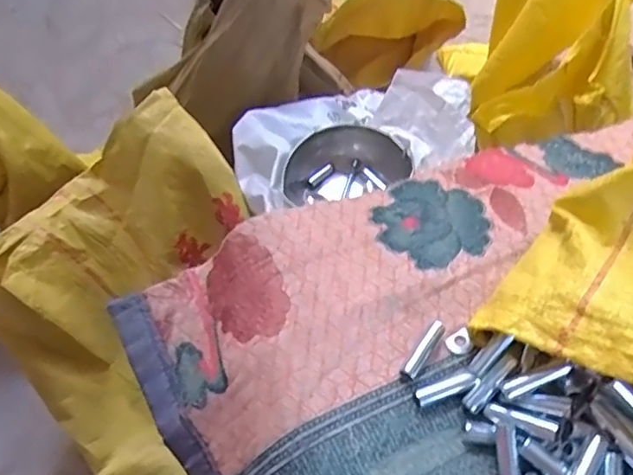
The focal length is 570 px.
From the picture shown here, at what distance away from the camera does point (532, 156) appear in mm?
499

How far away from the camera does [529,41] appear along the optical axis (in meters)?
0.982

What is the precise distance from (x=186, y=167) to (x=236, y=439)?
0.364 m

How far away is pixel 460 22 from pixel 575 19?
209mm

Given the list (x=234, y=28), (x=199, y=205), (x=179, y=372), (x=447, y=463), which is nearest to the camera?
(x=447, y=463)

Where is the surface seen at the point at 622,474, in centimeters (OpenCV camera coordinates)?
(16.9, 13.1, 31.8)

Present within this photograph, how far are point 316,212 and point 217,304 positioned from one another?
0.353 feet

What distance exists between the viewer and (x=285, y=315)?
38.7cm

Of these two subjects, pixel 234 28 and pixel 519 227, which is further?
pixel 234 28

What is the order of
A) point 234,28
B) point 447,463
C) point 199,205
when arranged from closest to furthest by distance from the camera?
point 447,463 → point 199,205 → point 234,28

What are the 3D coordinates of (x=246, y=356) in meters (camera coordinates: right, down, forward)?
(-0.047, 0.079, 0.377)

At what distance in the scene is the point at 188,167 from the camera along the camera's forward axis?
65.2 centimetres

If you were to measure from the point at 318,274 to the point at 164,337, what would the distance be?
4.73 inches

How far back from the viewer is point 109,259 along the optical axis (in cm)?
71.9

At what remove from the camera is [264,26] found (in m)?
0.756

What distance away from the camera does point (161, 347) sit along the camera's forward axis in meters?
0.406

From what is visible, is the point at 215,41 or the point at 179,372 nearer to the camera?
the point at 179,372

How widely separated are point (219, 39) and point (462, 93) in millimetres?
325

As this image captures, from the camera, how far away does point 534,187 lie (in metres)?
0.462

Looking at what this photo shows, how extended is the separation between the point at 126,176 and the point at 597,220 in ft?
1.700

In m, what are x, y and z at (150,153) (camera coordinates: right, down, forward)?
(-0.193, -0.097, 0.656)

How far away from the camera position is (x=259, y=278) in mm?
402
